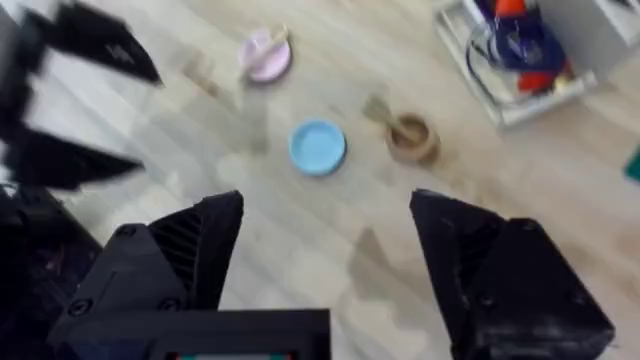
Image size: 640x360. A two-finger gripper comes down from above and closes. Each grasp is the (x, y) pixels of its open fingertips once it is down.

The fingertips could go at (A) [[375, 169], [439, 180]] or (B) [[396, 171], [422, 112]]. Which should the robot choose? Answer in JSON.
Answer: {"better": "B", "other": "slips"}

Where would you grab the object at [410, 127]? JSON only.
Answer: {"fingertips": [[378, 139], [441, 144]]}

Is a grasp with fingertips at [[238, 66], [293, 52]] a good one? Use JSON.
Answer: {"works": true}

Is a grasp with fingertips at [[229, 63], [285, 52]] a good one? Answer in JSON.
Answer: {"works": false, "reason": "finger_hits_object"}

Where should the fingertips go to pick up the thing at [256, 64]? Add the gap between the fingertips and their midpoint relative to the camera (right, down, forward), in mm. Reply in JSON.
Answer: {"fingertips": [[237, 60], [293, 49]], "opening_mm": 89, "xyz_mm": [-89, -180, 550]}

